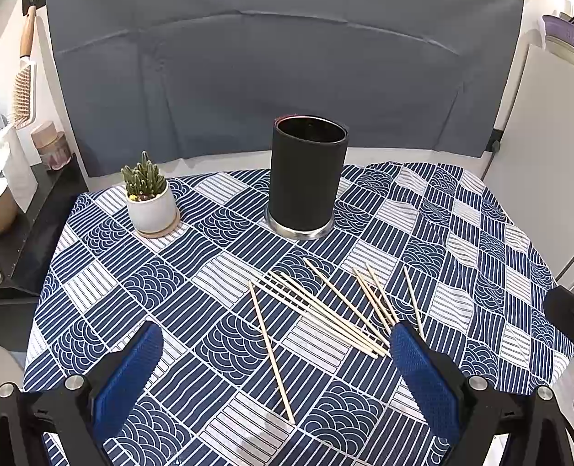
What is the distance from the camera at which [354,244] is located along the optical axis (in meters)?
0.439

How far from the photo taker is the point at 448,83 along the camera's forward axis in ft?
1.869

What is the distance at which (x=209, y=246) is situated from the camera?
408 mm

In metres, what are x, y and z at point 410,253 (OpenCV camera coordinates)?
(0.205, 0.033, 0.437)

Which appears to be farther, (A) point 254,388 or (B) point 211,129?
(B) point 211,129

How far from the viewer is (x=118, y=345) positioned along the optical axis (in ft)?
0.920

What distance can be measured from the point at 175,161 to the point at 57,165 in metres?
0.271

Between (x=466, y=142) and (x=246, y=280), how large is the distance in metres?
0.795

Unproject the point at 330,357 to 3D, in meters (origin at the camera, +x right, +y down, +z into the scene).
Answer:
(0.053, 0.145, 0.304)

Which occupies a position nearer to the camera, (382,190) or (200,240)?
(200,240)

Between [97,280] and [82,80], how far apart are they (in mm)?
394

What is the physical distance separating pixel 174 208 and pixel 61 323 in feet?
0.826

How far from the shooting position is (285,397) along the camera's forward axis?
263 millimetres

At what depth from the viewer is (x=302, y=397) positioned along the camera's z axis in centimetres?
26.6

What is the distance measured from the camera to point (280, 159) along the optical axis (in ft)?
1.211

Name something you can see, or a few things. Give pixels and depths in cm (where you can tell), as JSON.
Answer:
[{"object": "white pot", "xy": [149, 203], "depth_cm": 36.7}, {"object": "tall black cylindrical holder", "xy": [306, 175], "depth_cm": 36.8}, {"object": "white cabinet", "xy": [573, 166]}, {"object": "dark side shelf", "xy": [24, 254]}, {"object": "blue-and-white patterned tablecloth", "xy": [165, 276], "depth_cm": 36.3}]

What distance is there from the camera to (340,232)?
459mm

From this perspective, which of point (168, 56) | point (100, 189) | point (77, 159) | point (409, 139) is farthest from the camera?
point (409, 139)
